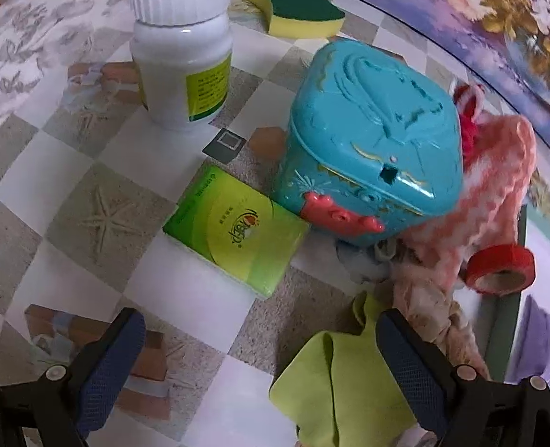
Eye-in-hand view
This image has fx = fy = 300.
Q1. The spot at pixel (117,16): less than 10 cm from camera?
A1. No.

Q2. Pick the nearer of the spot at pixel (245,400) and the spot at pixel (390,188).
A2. The spot at pixel (390,188).

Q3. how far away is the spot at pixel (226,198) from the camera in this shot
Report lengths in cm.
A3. 15.0 cm.

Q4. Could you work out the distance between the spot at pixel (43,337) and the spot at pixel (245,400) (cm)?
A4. 12.5 cm.

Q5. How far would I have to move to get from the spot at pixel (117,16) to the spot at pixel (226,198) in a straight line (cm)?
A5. 25.1 cm.

